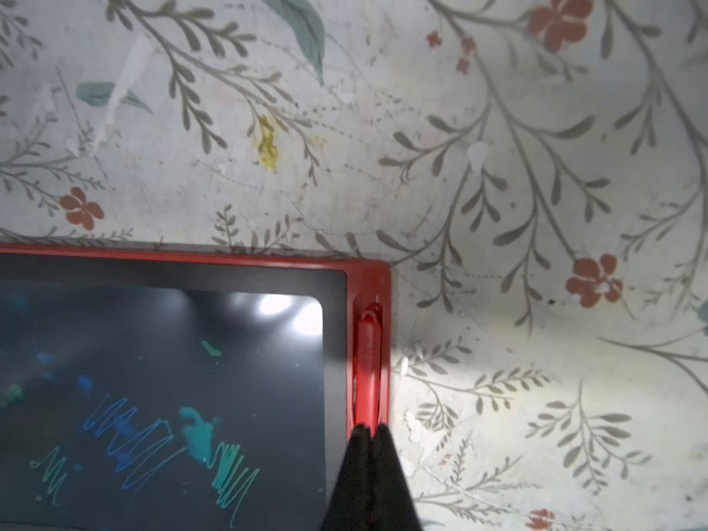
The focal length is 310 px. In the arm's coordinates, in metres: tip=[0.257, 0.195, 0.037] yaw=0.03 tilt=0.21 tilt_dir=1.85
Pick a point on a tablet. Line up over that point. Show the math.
Tablet: pixel (159, 390)
Where the gripper would land: (380, 392)
Gap right in the picture ≈ -0.087 m
Gap up in the picture ≈ -0.004 m
Picture right, in the arm's axes = (cos(yaw), sin(yaw)) = (cos(0.03), sin(0.03)) = (1.000, 0.030)
Picture up, in the arm's axes = (-sin(yaw), cos(yaw)) = (-0.030, 1.000)
Move = gap right · picture right + gap up · picture up = -0.087 · (1.000, 0.030) + (-0.004) · (-0.030, 1.000) = (-0.087, -0.007) m
New position = tip + move = (0.257, 0.195) + (-0.087, -0.007) = (0.170, 0.188) m
Length of the move = √((-0.087)² + (-0.007)²) = 0.087 m
Already lined up (within 0.02 m)? 0.087 ≥ 0.02, so no
